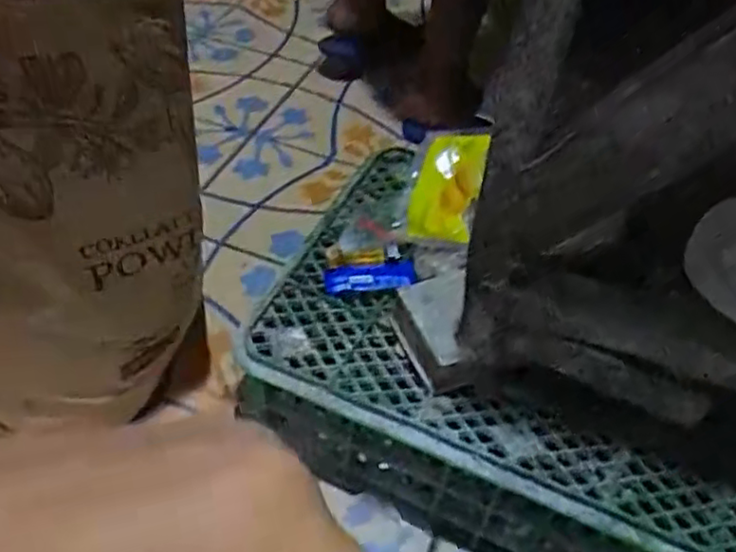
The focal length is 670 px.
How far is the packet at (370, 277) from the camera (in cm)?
74.6
